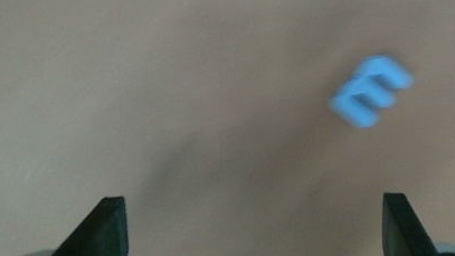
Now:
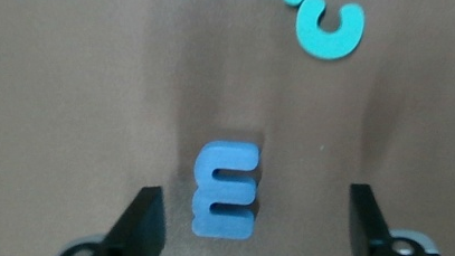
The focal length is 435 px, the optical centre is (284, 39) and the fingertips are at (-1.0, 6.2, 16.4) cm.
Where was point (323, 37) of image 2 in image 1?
out of view
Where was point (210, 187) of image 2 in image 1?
[363, 82]
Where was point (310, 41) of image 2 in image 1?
out of view
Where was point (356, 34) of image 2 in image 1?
out of view
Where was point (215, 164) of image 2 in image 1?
[377, 71]
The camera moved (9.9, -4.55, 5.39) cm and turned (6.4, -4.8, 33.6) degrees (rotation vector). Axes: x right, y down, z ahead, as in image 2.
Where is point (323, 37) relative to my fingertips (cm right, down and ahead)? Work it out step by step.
Same point in image 1: out of view, so can't triangulate
Depth by eye ≈ 16.0 cm
Right of the camera = (x - centre x) × depth / focal length = (323 - 284) × 16.0 / 435 = 1.4 cm
Down from the camera = (y - centre y) × depth / focal length = (37 - 39) × 16.0 / 435 = -0.1 cm
From the fingertips = (right, down, depth) - fingertips = (1.4, -0.1, 16.0) - (-1.0, 6.2, 16.4) = (2.4, -6.3, -0.4) cm
Is that point where the fingertips would close? no
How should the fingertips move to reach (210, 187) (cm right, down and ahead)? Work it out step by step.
Same point in image 1: (363, 82)
Lens distortion: small
With the camera's turn undone = (363, 82) rotated by (-6.4, 4.8, -33.6) degrees = (426, 67)
Disparity in x = 426 - 210 = 216 px
Pixels from centre = 426 - 284 = 142 px
Depth = (focal length × move right - pixels from centre × move ahead) / disparity = (435 × 9.9 - 142 × 5.39) / 216 = (4306.5 - 765.38) / 216 = 3541.12 / 216 = 16.4 cm
Right of the camera = (x - centre x) × depth / focal length = (210 - 284) × 16.4 / 435 = -2.8 cm
Down from the camera = (y - centre y) × depth / focal length = (187 - 39) × 16.4 / 435 = 5.6 cm
From the fingertips = (right, down, depth) - fingertips = (-2.8, 5.6, 16.4) - (-1.0, 6.2, 16.4) = (-1.8, -0.6, 0.0) cm
Is that point where the fingertips would close? yes
